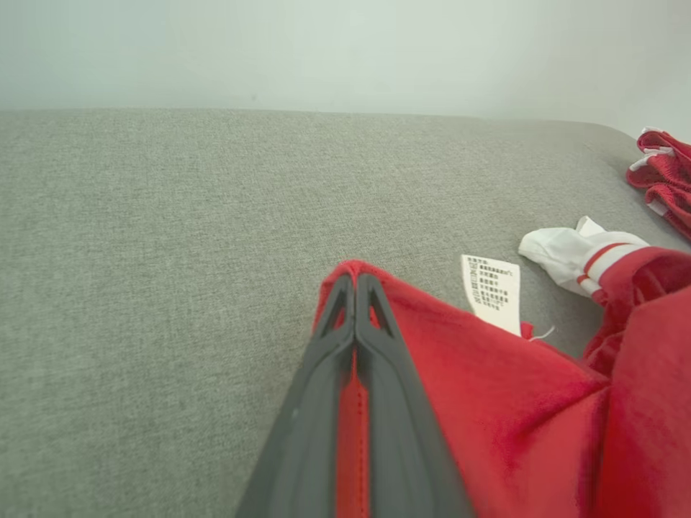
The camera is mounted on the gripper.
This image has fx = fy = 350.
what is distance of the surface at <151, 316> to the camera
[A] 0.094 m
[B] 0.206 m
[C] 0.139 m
[C] 0.139 m
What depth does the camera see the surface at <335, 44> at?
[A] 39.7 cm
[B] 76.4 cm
[A] 39.7 cm
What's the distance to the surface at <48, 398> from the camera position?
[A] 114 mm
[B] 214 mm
[A] 114 mm
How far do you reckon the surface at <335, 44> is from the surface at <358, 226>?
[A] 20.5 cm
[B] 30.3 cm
[B] 30.3 cm
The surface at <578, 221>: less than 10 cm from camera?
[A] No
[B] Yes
[A] No
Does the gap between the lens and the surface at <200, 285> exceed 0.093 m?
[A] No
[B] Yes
[B] Yes
